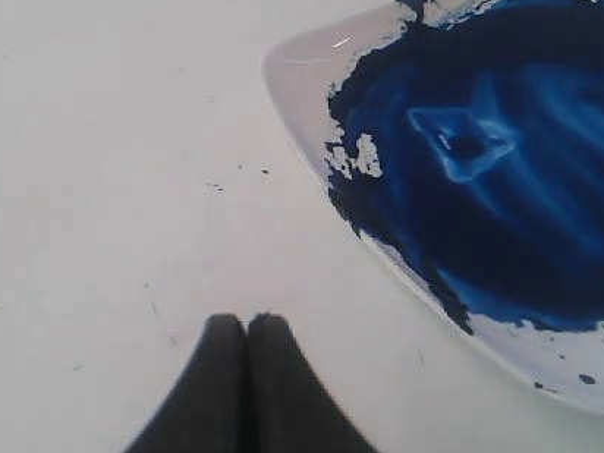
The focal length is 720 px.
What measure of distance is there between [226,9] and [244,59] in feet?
0.168

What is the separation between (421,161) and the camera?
0.326m

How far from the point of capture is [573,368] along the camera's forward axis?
0.250 meters

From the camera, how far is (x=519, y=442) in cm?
24.8

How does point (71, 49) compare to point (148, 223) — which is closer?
point (148, 223)

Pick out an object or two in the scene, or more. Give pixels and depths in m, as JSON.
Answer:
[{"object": "dish", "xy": [304, 76], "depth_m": 0.352}]

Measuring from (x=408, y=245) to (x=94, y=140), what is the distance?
0.161 metres

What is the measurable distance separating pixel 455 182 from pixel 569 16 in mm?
139

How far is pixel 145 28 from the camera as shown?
0.409m

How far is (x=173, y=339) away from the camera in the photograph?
272 millimetres

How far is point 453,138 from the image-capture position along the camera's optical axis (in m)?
0.335

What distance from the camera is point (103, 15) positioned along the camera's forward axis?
1.377 ft

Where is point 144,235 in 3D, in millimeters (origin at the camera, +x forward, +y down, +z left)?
(305, 4, 67)

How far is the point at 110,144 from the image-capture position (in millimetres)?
343

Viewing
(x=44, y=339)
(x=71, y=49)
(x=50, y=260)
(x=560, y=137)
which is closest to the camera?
(x=44, y=339)

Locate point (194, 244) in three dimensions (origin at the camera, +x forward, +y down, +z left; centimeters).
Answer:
(30.1, 0.7, 4.5)

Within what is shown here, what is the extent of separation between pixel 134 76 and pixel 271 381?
0.314m

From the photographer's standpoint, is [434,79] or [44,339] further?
[434,79]
